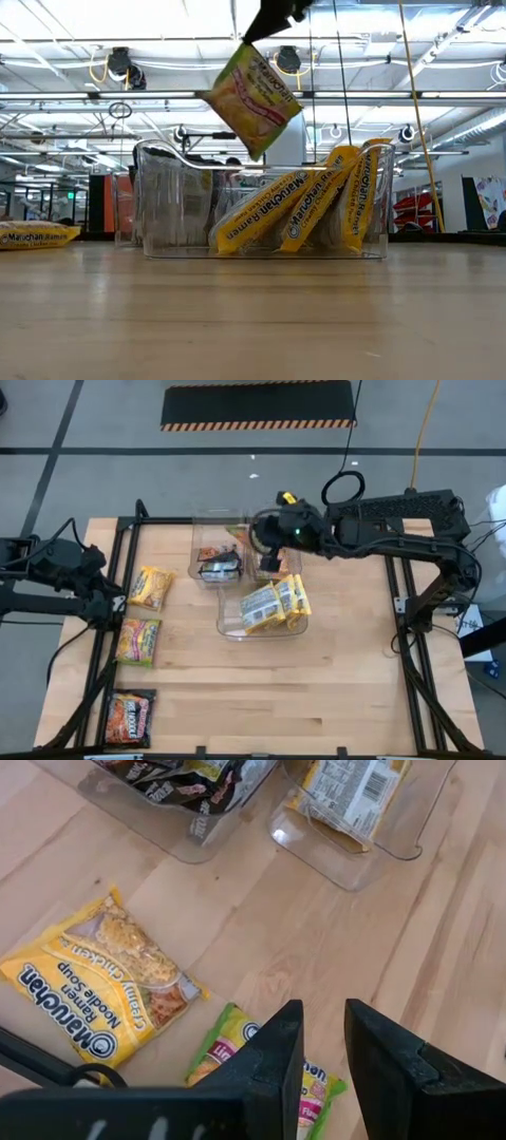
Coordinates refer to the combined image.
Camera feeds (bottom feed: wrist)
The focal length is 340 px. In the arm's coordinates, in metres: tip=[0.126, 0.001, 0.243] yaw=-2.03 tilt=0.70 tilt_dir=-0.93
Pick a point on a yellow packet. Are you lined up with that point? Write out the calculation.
Yellow packet: at (100, 986)
Going straight down, the gripper lands at: (220, 1033)
Offset right in the image: about -0.104 m
Offset up in the image: about 0.037 m
Image right, in the arm's axes = (cos(yaw), sin(yaw)) = (cos(-2.03), sin(-2.03)) = (-0.443, -0.896)
Image up, in the arm's axes = (-sin(yaw), cos(yaw)) = (0.896, -0.443)
Move = offset right * image right + offset up * image up = -0.104 * (-0.443, -0.896) + 0.037 * (0.896, -0.443) = (0.079, 0.077) m
Target = tip + move = (0.126, 0.001) + (0.079, 0.077) = (0.205, 0.078) m
Length of the move = sqrt(0.079^2 + 0.077^2) = 0.110 m
Lined up (within 0.02 m)? 0.110 >= 0.02, so no
